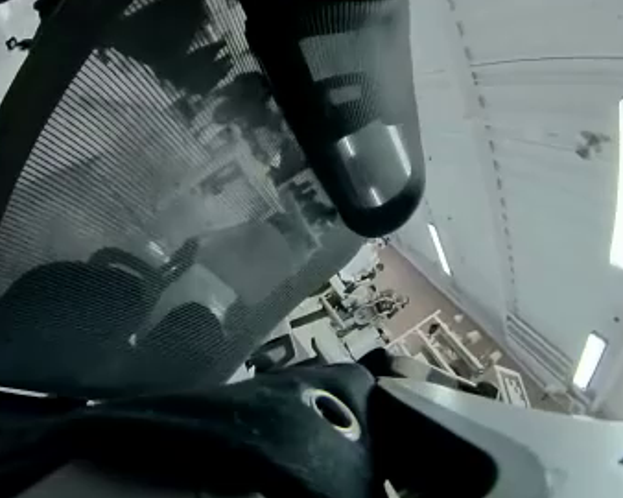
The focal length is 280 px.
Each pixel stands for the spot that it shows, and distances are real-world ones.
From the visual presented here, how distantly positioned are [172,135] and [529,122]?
108.30 inches

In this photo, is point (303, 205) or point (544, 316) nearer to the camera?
point (303, 205)

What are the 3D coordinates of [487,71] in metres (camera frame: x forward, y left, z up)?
(1.926, -1.542, 1.651)

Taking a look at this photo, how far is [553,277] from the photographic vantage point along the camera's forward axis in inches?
100.52

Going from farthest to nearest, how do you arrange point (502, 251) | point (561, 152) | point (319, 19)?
point (502, 251), point (561, 152), point (319, 19)

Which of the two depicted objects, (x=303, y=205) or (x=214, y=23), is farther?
(x=303, y=205)

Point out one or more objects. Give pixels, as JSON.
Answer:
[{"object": "bag", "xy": [240, 421]}]

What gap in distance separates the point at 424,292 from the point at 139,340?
5.678 meters

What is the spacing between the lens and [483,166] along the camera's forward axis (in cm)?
261.4

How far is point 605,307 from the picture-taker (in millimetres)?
1874

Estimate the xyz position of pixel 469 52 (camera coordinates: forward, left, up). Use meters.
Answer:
(1.987, -1.406, 1.873)

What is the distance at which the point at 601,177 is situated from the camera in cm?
138.6

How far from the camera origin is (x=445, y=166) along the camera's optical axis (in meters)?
3.524

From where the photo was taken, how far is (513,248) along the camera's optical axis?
3.126 metres

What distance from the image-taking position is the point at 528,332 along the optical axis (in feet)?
11.378

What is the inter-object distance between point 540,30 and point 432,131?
2160mm

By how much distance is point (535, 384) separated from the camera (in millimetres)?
3268

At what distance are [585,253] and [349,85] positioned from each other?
3088 mm
